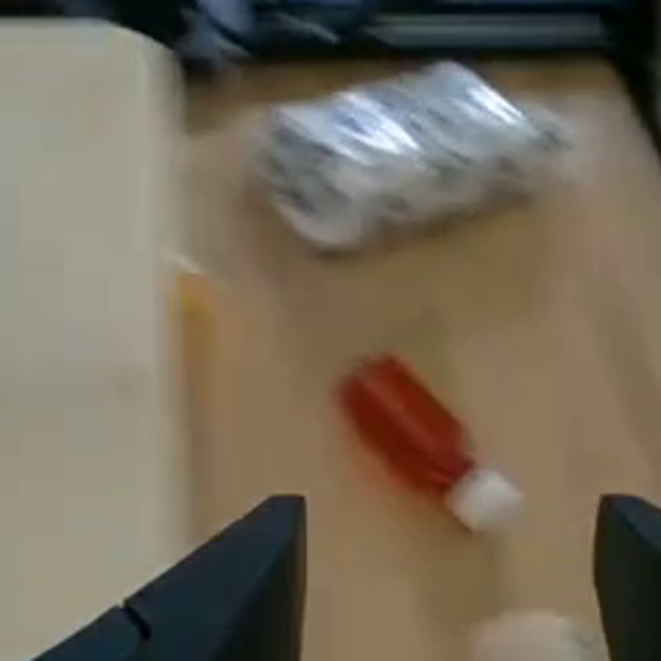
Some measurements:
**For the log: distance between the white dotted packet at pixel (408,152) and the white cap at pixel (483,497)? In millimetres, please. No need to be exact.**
221 millimetres.

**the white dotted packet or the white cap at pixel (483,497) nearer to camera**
The white cap.

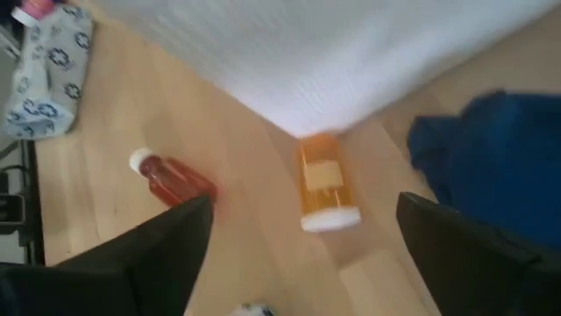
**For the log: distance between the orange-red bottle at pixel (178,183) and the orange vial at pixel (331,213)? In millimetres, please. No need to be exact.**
153 millimetres.

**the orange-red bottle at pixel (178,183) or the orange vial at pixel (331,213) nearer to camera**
The orange vial.

